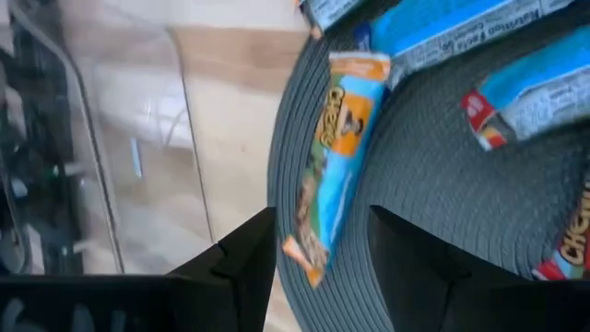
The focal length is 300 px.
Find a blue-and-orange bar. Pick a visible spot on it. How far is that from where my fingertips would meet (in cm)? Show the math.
Where the fingertips would meet: pixel (325, 221), depth ~ 11.0 cm
Blue-and-orange bar: pixel (334, 166), depth ~ 15.6 cm
Ahead = object depth - fingertip depth = 15.6 - 11.0 = 4.6 cm
Right of the fingertips ~ 0.9 cm
Down from the fingertips ~ -2.0 cm
Total distance = sqrt(ahead**2 + right**2 + down**2) = sqrt(4.6**2 + 0.9**2 + (-2.0)**2) = 5.1 cm
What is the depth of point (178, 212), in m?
0.273
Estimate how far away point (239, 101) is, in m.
0.216
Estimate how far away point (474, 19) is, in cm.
11.9
